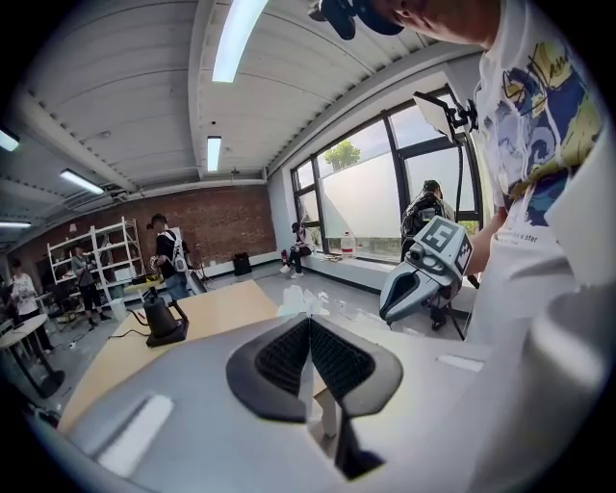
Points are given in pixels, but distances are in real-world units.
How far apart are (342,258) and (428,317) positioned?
1.63 metres

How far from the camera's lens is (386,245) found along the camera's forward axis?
206.8 cm

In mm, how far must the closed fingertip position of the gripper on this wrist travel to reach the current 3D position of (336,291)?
2327

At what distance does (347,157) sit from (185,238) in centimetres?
413.4

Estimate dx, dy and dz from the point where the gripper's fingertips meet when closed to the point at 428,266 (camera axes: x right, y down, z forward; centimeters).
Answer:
(18.8, -2.0, 8.3)

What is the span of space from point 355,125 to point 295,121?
100.9cm

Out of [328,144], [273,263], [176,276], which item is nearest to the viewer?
[176,276]

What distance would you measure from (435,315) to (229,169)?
193.14 inches

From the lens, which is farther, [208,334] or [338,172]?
[338,172]

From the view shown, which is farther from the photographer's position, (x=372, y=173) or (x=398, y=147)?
(x=372, y=173)

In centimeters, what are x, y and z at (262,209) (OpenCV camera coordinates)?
(-138.9, -111.0, 429.1)

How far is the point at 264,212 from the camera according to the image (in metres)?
4.34

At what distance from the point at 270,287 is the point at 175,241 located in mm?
1843

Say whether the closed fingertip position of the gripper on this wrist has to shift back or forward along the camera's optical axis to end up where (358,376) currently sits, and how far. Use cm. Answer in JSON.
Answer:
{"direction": "back", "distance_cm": 5.6}

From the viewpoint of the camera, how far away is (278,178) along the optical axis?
3.71 meters

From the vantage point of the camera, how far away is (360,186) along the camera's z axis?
2215 millimetres

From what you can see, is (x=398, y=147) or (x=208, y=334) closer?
(x=208, y=334)

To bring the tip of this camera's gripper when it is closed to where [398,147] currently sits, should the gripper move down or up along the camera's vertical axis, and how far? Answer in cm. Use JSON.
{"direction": "up", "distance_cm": 136.9}

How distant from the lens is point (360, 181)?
7.186ft

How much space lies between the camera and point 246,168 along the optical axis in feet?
11.65

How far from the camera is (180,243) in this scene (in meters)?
1.44

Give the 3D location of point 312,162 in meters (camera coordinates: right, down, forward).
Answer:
(0.106, -1.808, 2.898)

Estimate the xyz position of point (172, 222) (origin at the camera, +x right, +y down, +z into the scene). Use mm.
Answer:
(-3368, -564, 2843)

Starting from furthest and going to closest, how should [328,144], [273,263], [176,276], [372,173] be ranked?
1. [273,263]
2. [328,144]
3. [372,173]
4. [176,276]

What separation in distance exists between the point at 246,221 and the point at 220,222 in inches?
29.06

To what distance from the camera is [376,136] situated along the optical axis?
5.693 feet

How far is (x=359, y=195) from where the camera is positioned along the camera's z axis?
7.466 ft
